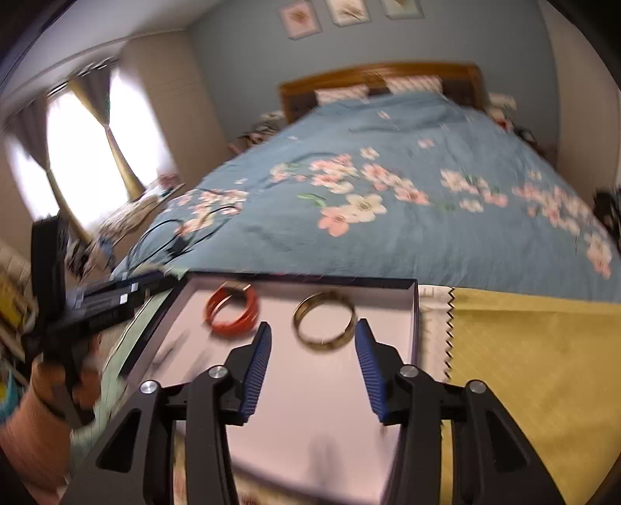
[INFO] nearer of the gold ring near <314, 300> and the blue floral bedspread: the gold ring
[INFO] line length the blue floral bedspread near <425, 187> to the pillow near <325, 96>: 162.6 centimeters
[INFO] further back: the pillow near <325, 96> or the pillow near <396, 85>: the pillow near <325, 96>
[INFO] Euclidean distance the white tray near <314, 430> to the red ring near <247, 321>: 12.9 centimeters
